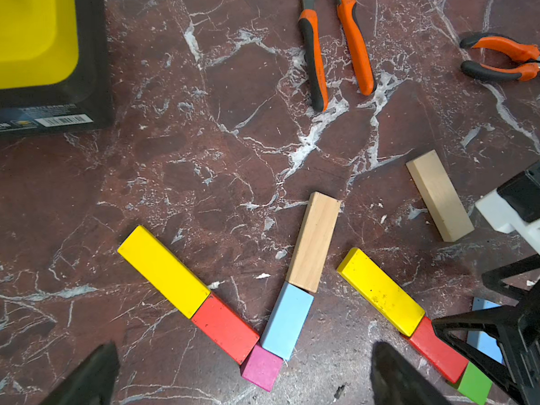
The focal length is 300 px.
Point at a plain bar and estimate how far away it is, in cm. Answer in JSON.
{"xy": [439, 201], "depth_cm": 32.5}
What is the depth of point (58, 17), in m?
0.162
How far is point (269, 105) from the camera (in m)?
0.334
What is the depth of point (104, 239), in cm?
29.6
